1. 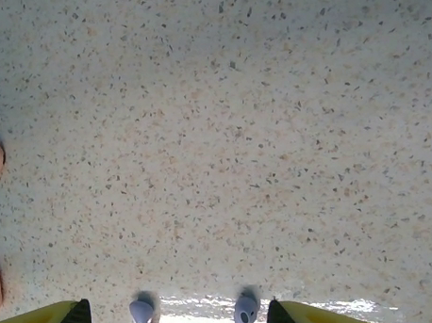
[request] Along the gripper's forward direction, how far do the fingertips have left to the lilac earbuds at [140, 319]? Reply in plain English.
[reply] Roughly 10.6 cm.
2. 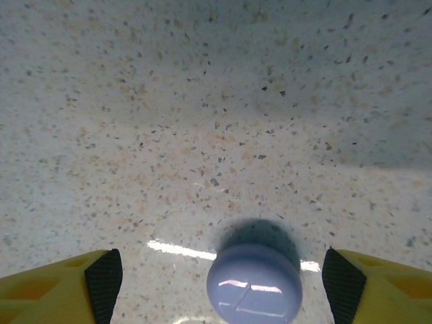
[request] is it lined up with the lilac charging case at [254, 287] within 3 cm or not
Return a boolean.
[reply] false
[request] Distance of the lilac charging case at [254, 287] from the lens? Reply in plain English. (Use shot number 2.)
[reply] It's about 12.9 cm away.
